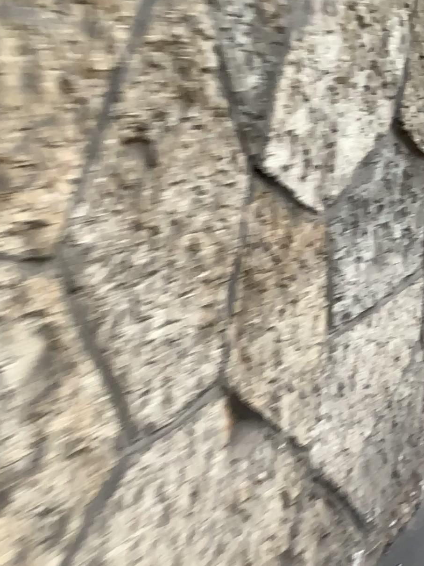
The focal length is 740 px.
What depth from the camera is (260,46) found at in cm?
101

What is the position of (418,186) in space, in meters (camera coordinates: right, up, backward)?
(0.44, 0.21, -1.63)

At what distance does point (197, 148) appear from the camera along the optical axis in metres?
0.92

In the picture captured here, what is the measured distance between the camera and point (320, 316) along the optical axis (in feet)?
4.28

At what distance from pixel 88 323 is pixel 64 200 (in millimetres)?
144

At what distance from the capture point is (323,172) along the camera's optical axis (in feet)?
4.05

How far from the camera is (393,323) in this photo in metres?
1.61

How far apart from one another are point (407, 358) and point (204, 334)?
2.80 feet

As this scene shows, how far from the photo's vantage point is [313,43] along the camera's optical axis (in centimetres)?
113

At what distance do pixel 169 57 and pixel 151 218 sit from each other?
0.18 m

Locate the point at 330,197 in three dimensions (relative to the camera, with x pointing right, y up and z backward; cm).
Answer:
(20, 14, -127)

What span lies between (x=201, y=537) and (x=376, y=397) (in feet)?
2.14

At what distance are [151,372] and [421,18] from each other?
959 mm

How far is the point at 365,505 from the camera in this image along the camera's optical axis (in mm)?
1659

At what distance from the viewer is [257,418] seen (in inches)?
46.0

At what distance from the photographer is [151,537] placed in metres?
0.97

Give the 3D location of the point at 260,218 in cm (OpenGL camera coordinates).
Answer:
(7, 9, -108)

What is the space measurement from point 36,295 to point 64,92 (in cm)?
20
